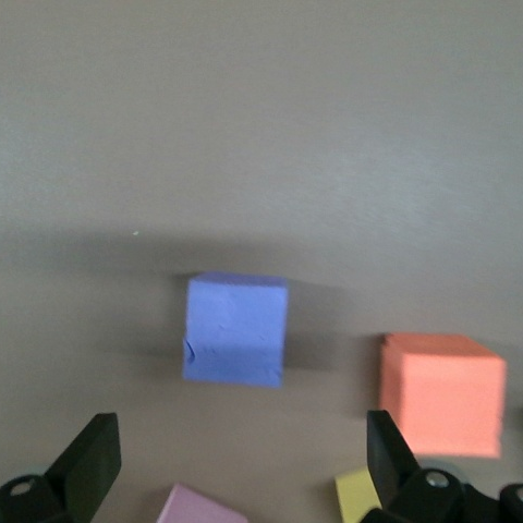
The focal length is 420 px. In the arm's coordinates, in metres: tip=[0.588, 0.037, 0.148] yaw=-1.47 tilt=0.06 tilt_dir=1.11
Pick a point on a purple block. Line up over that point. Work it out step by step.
Purple block: at (235, 328)
Spot straight below the gripper: (259, 351)
Offset right in the picture ≈ -0.014 m
Offset up in the picture ≈ 0.013 m
Picture right, in the arm's axes = (cos(yaw), sin(yaw)) = (cos(-1.47), sin(-1.47)) = (0.101, -0.995)
Picture up, in the arm's axes = (-sin(yaw), cos(yaw)) = (0.995, 0.101)
Move = offset right × picture right + offset up × picture up = -0.014 × (0.101, -0.995) + 0.013 × (0.995, 0.101) = (0.012, 0.015) m
Target = tip + move = (0.588, 0.037) + (0.012, 0.015) = (0.600, 0.052) m
Distance to move = √(0.012² + 0.015²) = 0.019 m
Already lined up (within 0.02 m)? 0.019 < 0.02, so yes
